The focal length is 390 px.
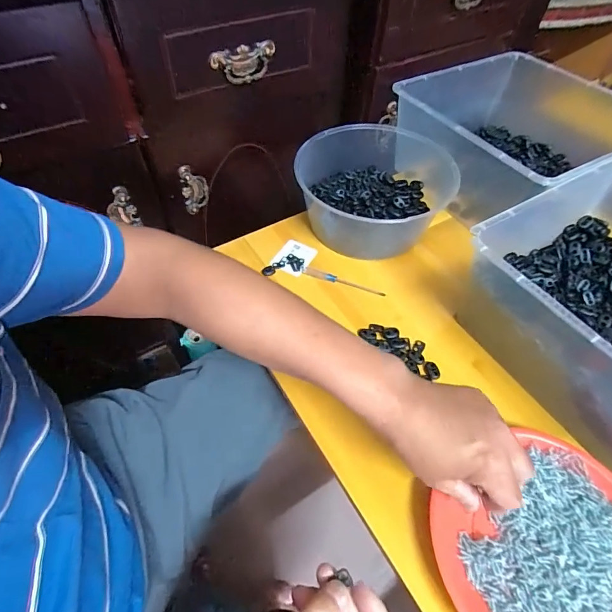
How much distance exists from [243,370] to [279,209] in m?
0.34

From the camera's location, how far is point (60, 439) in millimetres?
299

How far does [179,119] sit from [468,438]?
505mm

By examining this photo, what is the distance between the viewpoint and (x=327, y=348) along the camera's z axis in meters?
0.32

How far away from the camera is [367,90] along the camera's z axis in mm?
617

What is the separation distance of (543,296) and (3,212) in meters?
0.43

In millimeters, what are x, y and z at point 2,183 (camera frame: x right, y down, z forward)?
(-195, -79, 236)

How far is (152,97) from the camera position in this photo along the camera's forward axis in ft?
1.57

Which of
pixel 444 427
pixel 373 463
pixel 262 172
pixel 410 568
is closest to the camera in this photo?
pixel 444 427

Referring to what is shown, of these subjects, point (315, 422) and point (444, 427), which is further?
point (315, 422)

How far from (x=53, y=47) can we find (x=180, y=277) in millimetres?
295

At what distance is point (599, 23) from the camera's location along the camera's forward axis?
114.5 centimetres

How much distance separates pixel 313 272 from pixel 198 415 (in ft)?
0.80

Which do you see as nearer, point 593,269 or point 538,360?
point 538,360

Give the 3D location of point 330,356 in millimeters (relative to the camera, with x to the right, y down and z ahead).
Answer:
(20, 40, 321)

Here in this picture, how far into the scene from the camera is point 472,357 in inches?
18.98

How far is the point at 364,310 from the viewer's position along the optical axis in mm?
515

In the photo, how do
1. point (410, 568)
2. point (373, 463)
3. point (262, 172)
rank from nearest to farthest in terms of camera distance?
point (410, 568)
point (373, 463)
point (262, 172)

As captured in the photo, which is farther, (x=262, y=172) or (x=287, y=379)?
(x=262, y=172)

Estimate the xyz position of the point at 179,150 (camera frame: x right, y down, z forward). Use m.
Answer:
(-0.188, -0.232, 0.553)

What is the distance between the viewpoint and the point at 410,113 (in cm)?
58.9

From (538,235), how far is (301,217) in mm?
328

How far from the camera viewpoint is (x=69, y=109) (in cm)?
42.2
